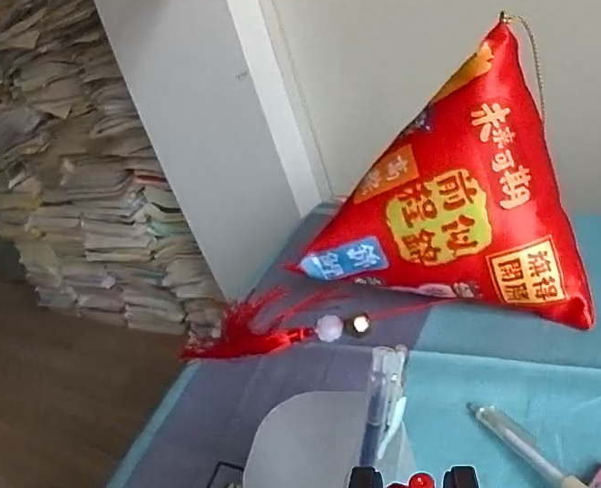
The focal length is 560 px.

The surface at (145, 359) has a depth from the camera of 133.5 centimeters.
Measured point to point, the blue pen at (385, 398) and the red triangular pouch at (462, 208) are 16.1 centimeters apart.
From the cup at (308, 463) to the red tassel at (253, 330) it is 21.6 centimeters.
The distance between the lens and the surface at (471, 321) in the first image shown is 38.5 centimeters.
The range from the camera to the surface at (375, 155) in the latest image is 76.1 centimeters.
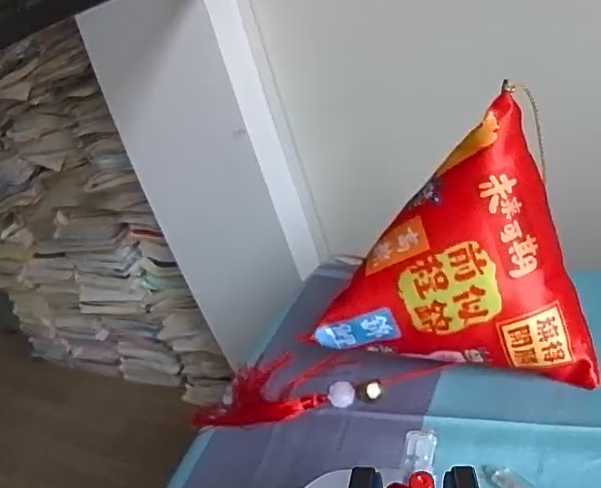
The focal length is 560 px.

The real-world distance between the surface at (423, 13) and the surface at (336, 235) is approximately 35.7 centimeters.
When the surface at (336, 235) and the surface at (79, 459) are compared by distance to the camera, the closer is the surface at (336, 235).
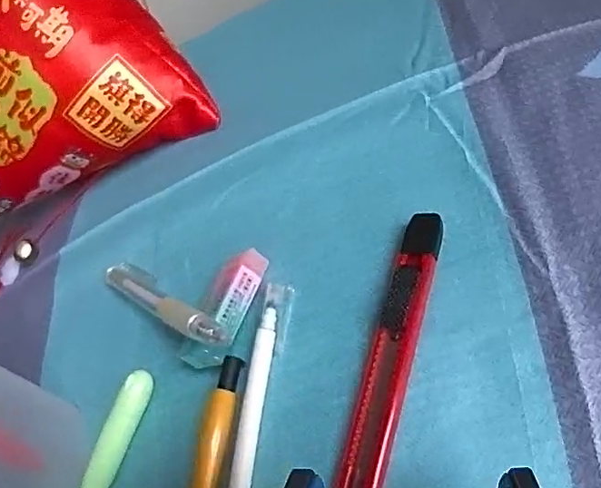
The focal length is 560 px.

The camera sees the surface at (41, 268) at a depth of 34.1 centimeters.
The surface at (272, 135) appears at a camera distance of 27.7 centimeters.
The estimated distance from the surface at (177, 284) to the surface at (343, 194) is 8.8 centimeters.
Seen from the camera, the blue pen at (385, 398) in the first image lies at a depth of 21.6 centimeters.
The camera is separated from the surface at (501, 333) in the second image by 34.6 centimeters.
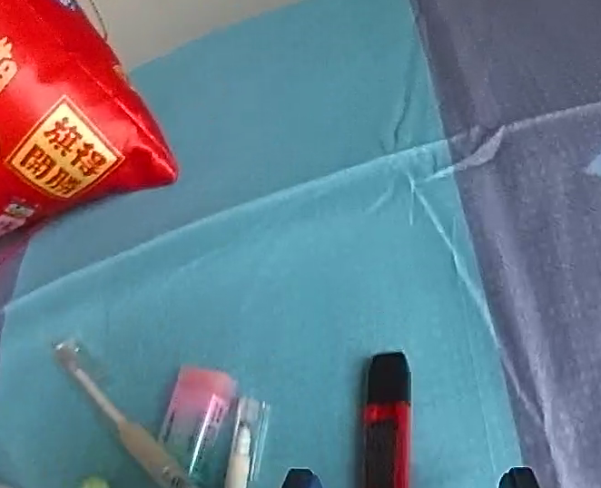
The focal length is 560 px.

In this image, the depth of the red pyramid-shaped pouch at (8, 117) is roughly 24.6 centimeters.
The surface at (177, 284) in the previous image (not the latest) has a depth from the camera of 25.7 centimeters.
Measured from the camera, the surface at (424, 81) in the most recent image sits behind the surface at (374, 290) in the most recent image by 5.2 centimeters.
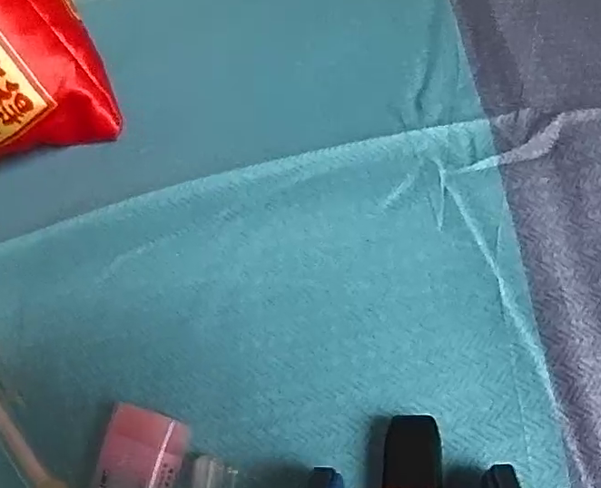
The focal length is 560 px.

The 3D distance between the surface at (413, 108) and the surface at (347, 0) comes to 7.6 centimeters.
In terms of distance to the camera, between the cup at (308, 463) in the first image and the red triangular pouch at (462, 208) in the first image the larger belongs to the red triangular pouch.
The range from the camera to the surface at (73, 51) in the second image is 86.1 centimeters.
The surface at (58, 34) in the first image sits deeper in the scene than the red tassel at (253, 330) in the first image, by 47.9 centimeters.
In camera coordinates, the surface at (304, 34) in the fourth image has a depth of 31.5 centimeters.
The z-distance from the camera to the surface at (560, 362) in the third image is 14.7 centimeters.
